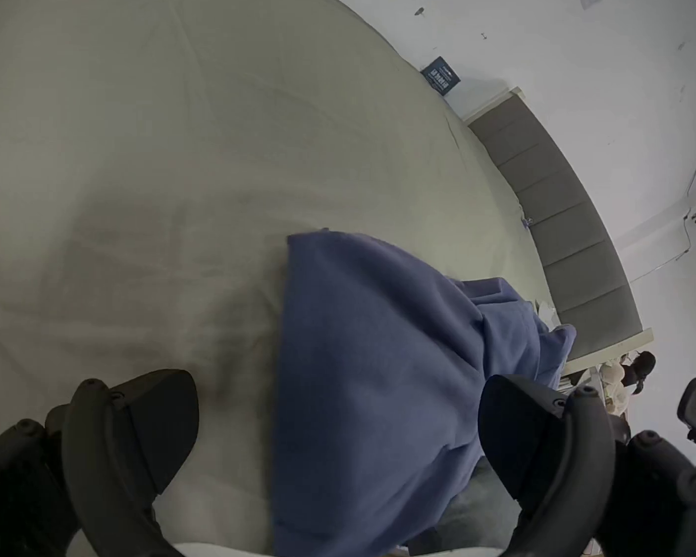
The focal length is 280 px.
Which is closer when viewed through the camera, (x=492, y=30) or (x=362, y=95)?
(x=362, y=95)

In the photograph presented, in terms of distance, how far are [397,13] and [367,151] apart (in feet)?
3.13

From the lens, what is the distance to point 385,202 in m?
0.25

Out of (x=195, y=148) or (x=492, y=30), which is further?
(x=492, y=30)

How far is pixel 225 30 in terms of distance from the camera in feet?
0.55

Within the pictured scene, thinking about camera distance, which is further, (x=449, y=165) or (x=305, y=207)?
(x=449, y=165)

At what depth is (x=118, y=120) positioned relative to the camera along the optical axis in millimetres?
94

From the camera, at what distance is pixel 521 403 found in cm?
6.9

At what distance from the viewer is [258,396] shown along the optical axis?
11.2 cm

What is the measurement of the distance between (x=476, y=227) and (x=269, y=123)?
15.69 inches

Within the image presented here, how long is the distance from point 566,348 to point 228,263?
33.4 centimetres

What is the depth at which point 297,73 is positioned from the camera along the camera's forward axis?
0.22m

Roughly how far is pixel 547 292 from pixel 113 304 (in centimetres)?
98.7

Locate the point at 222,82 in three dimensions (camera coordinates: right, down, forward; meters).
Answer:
(-0.089, -0.135, 0.150)

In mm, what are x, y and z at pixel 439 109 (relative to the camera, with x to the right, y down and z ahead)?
(273, -490, 698)

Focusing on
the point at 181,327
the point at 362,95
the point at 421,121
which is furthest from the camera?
the point at 421,121

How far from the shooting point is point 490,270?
0.42 metres

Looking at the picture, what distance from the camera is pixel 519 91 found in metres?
0.96

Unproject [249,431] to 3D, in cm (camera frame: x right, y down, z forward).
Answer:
(-4.1, 6.5, 10.3)

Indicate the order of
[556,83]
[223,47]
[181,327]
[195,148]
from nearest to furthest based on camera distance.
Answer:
[181,327], [195,148], [223,47], [556,83]

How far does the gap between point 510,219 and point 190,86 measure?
839mm

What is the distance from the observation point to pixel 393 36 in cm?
79.3

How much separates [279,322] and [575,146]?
2.21 metres
